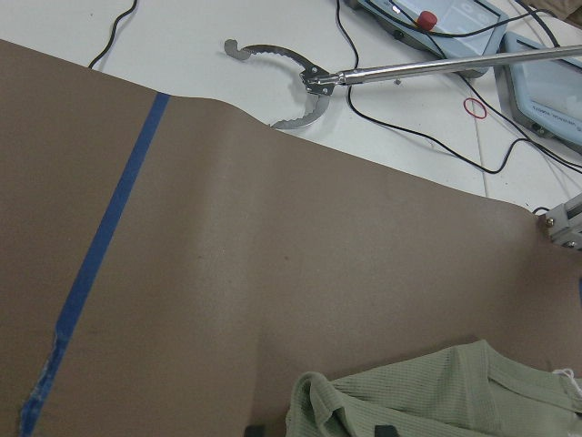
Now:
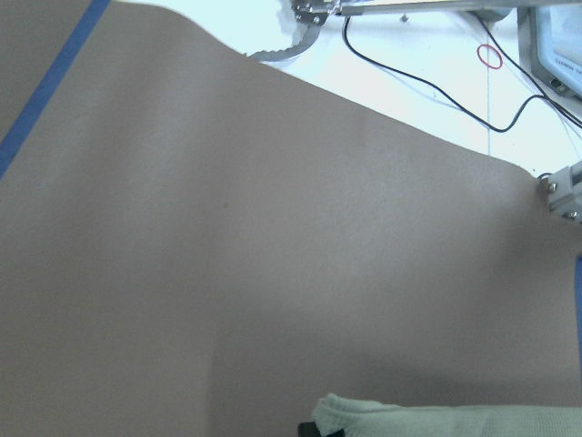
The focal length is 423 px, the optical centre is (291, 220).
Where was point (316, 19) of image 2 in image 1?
[325, 90]
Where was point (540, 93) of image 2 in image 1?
[523, 136]
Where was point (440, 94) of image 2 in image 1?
[437, 144]
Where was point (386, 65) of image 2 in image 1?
[387, 123]
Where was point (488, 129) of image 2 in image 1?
[483, 172]
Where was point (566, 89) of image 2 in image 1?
[545, 132]
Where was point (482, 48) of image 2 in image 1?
[467, 102]
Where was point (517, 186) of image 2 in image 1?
[521, 223]
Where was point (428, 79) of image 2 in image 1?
[425, 132]
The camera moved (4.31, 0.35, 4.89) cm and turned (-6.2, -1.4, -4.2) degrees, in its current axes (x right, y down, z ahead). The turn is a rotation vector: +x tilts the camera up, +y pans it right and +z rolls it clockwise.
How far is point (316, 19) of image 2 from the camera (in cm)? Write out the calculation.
In image 1: (325, 90)
Lens distortion: small
Without the rotation = (325, 90) rotated by (6.2, 1.4, 4.2) degrees = (349, 41)
Disparity in x = 349 - 316 = 33 px
Pixels from centre = 349 - 291 = 58 px
Depth = (focal length * move right - pixels from centre * move ahead) / disparity = (423 * 4.31 - 58 * 4.89) / 33 = (1823.13 - 283.62) / 33 = 1539.51 / 33 = 46.7 cm
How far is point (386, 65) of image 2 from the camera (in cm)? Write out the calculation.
In image 1: (387, 123)
Lens distortion: small
Without the rotation = (387, 123) rotated by (6.2, 1.4, 4.2) degrees = (410, 81)
Disparity in x = 410 - 386 = 24 px
Pixels from centre = 410 - 291 = 119 px
Depth = (focal length * move right - pixels from centre * move ahead) / disparity = (423 * 4.31 - 119 * 4.89) / 24 = (1823.13 - 581.91) / 24 = 1241.22 / 24 = 51.7 cm
